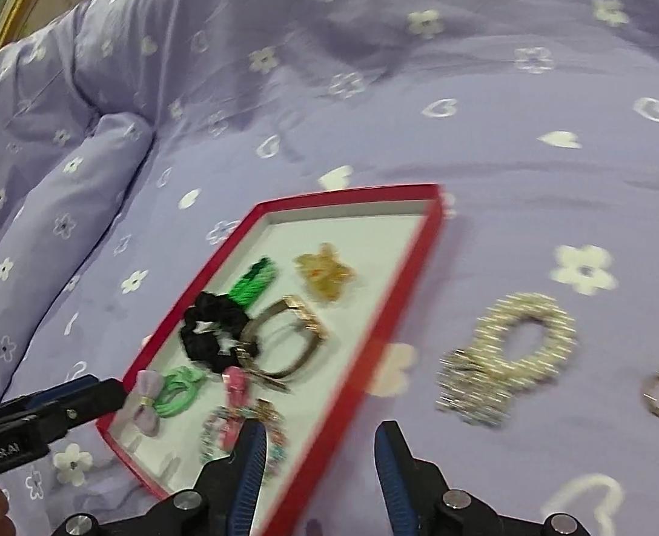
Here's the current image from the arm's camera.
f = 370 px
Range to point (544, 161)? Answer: 0.274 m
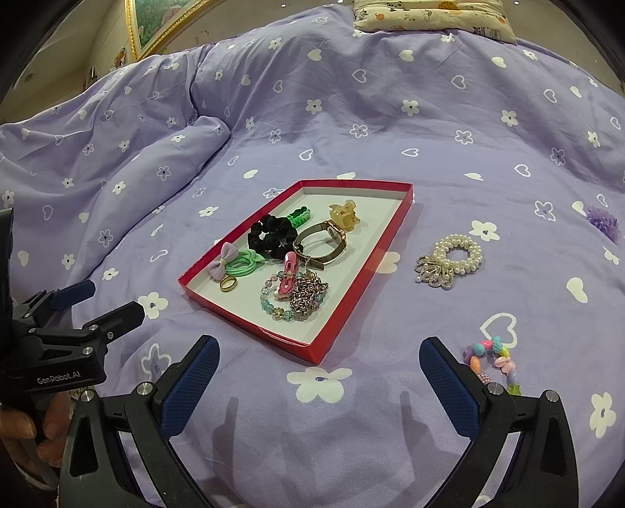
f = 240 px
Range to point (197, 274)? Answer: 0.293 m
